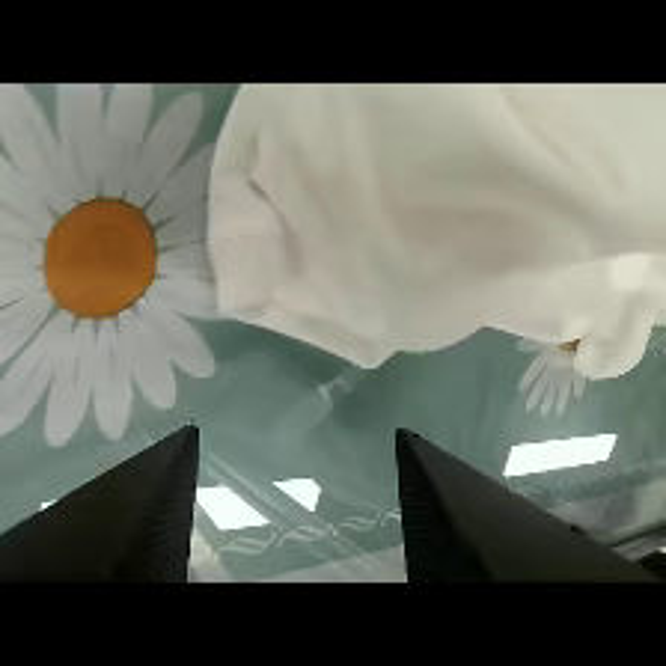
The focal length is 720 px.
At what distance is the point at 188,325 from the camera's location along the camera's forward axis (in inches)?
10.24

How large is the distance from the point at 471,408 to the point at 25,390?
0.245 meters

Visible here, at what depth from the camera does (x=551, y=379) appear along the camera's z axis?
17.41 inches

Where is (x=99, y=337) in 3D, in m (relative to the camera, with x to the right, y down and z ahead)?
(-0.070, -0.002, 0.238)

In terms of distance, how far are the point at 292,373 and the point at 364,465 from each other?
0.242 feet

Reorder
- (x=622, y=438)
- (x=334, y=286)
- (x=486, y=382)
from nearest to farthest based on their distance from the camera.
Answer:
(x=334, y=286), (x=486, y=382), (x=622, y=438)

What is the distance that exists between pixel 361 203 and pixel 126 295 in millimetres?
108

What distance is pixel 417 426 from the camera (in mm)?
364

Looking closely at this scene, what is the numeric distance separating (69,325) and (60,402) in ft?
0.086

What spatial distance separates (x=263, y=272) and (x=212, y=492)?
91 millimetres

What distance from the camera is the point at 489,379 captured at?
0.397m

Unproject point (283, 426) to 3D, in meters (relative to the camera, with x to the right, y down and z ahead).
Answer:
(-0.011, 0.035, 0.304)

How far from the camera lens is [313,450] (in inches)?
12.57

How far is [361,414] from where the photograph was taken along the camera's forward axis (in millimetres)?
334

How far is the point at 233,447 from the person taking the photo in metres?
0.288

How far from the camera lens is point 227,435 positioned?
285 mm

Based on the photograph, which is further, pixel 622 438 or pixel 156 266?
pixel 622 438

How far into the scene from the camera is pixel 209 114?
0.808ft

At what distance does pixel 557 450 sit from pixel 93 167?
0.362 m

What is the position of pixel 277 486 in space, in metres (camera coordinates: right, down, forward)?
(-0.014, 0.062, 0.311)

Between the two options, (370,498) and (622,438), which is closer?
(370,498)

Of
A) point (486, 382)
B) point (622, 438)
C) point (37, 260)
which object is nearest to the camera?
point (37, 260)

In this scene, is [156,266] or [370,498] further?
[370,498]
